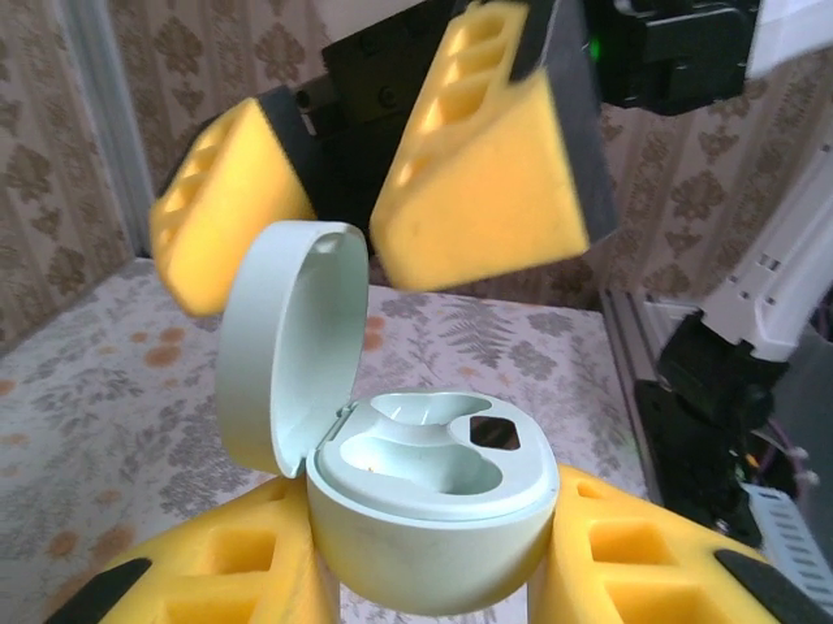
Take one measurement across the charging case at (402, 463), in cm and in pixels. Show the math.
Physical size ≈ 6.1 cm
Edge pixels: (234, 280), (517, 588)
Apparent size = √((517 - 234)² + (588 - 280)²) = 418 px
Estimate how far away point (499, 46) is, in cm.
9.4
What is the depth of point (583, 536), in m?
0.069
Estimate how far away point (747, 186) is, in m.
0.648
